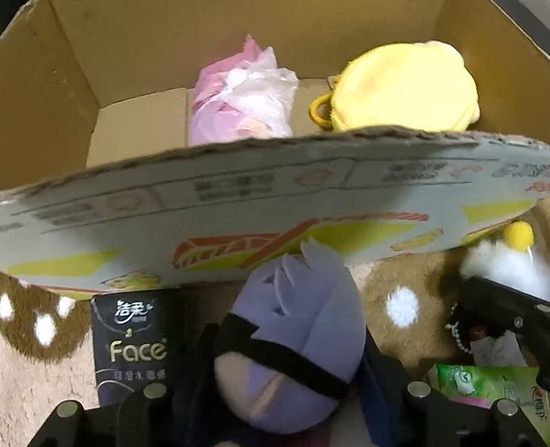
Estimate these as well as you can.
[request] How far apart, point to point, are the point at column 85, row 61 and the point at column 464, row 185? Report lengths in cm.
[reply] 20.9 centimeters
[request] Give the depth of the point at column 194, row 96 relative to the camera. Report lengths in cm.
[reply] 17.1 centimeters
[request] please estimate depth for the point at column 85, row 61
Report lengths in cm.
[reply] 14.9 centimeters
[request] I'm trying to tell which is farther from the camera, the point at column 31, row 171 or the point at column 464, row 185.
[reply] the point at column 31, row 171
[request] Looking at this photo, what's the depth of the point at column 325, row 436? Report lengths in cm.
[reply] 9.1 centimeters
